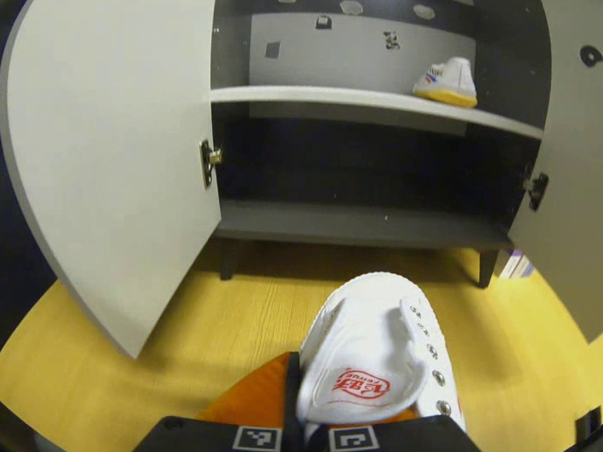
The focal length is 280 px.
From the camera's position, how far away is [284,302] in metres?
0.420

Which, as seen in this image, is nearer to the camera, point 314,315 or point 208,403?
point 208,403

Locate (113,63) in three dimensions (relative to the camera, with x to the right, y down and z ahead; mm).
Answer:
(-125, -123, 123)

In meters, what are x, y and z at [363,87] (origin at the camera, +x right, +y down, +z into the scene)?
(0.129, -0.329, 0.509)

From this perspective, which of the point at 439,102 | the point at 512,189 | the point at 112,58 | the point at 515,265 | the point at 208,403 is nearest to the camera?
the point at 112,58

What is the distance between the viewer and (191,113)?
0.257 m

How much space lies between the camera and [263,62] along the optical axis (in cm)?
48.8

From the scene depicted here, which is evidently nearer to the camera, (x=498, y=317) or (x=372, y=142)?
(x=498, y=317)

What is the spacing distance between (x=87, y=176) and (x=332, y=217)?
338mm

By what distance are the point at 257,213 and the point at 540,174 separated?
1.405 feet

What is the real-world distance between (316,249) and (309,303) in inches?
5.73

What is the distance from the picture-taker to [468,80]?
258 millimetres

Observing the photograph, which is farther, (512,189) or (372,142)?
(372,142)

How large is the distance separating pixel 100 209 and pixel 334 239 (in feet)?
0.959

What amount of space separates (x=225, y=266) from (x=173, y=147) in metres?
0.272

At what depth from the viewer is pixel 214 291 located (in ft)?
1.425

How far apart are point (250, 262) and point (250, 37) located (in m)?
0.521

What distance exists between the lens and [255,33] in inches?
17.61

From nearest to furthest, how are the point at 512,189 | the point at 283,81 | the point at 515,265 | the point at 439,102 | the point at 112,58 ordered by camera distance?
the point at 112,58, the point at 439,102, the point at 512,189, the point at 515,265, the point at 283,81

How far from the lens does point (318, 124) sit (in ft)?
1.820

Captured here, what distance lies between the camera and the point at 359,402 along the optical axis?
0.083 meters

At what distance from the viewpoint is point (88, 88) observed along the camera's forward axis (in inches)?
4.34

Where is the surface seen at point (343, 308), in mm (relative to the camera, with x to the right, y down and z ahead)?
(21, 47, 133)
